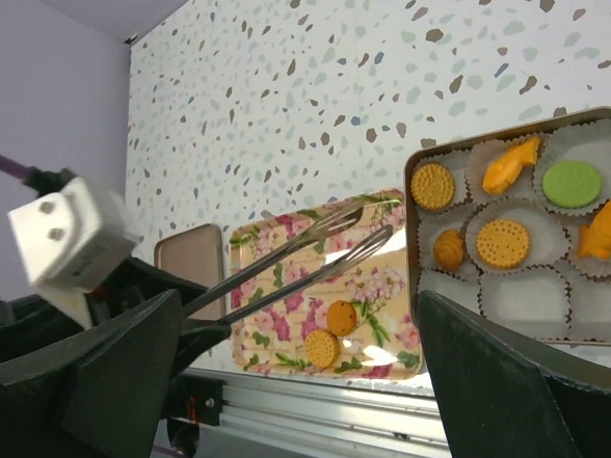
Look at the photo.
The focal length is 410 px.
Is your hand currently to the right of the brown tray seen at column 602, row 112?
No.

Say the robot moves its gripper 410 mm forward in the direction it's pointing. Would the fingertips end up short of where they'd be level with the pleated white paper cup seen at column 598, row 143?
No.

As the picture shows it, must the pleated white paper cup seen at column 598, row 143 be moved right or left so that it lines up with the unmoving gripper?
Left.

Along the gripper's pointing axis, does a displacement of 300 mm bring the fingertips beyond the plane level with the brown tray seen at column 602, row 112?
Yes.

